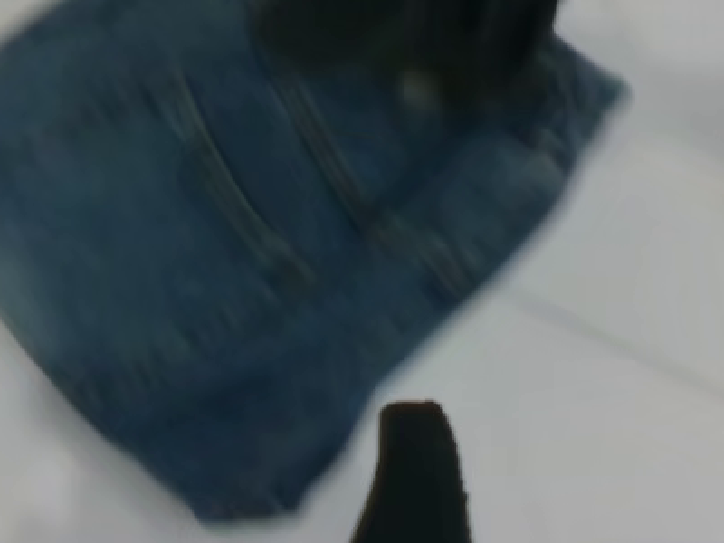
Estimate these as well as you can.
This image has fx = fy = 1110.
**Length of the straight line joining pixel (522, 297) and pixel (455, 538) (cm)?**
39.9cm

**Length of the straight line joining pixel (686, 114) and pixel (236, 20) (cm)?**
21.8cm

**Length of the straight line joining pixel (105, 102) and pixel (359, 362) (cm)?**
15.7cm

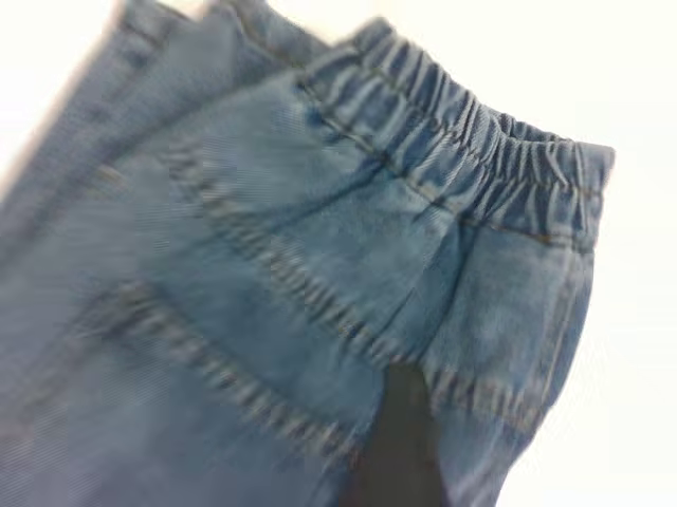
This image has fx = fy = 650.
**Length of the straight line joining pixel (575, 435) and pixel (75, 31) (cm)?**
26.5cm

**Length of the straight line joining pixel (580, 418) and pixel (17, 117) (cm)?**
25.7cm

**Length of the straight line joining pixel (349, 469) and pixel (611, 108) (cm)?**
22.3cm

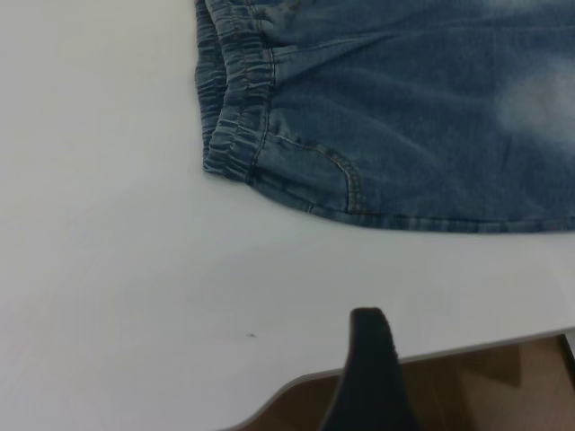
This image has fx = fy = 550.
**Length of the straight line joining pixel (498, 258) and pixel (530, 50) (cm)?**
19.6cm

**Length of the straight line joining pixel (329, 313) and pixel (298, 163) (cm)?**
12.1cm

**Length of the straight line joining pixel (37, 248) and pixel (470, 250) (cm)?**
33.2cm

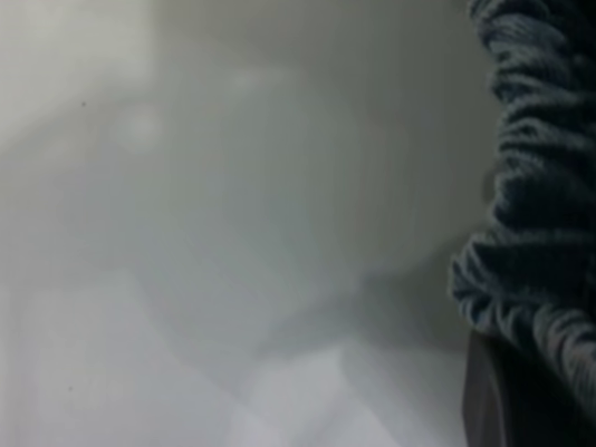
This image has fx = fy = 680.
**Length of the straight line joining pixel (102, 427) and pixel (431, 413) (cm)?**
7.7cm

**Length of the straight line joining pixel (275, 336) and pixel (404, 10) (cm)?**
7.7cm

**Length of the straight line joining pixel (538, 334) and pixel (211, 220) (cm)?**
7.0cm

